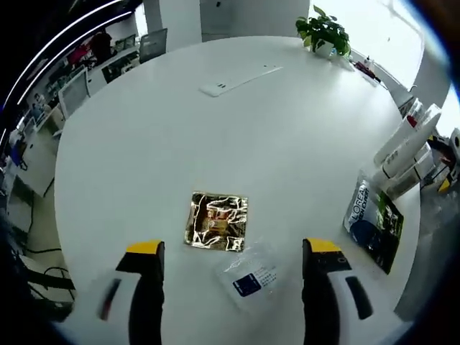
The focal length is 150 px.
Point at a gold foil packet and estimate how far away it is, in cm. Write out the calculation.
Location: (216, 223)
Endpoints: (188, 218), (245, 224)
Size in the image = √((245 − 188)² + (224 − 218)²) = 57 px
Physical size ≈ 6.2 cm
Distance = focal length × physical size / size in the image = 150 × 6.2 / 57 = 16.3 cm
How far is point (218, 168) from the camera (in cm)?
19.1
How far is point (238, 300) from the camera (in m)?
0.11
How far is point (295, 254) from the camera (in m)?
0.14
